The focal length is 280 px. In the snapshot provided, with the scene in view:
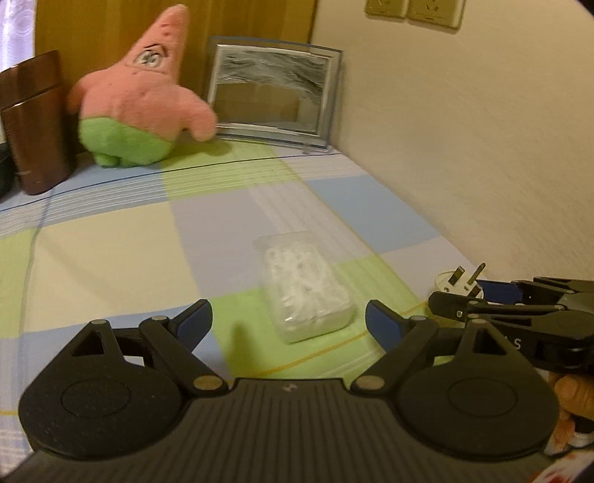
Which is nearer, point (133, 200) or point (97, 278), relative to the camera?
point (97, 278)

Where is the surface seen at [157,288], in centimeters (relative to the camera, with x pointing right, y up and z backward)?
(-10.6, -4.2, -20.4)

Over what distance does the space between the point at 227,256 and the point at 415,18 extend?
0.372 m

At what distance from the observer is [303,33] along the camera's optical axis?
0.423m

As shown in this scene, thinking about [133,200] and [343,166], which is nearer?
[133,200]

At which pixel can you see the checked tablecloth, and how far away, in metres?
[111,260], 0.216 metres

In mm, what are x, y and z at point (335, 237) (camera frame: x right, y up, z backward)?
(48, -1, -283)

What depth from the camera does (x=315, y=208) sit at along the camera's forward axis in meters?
0.316

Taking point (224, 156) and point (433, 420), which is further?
point (224, 156)

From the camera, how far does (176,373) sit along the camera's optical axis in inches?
2.47

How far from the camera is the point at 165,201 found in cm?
29.1

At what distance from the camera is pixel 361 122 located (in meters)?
0.404

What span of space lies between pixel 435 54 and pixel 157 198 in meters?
0.381

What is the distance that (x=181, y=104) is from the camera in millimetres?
312

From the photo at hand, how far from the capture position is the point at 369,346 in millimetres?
191

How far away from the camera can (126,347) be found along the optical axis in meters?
0.082

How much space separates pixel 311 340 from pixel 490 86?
313 mm

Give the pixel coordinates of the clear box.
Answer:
(304, 286)

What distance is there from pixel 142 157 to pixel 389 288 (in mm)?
333

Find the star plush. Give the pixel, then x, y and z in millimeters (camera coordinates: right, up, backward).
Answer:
(141, 108), at (-179, 155, -277)
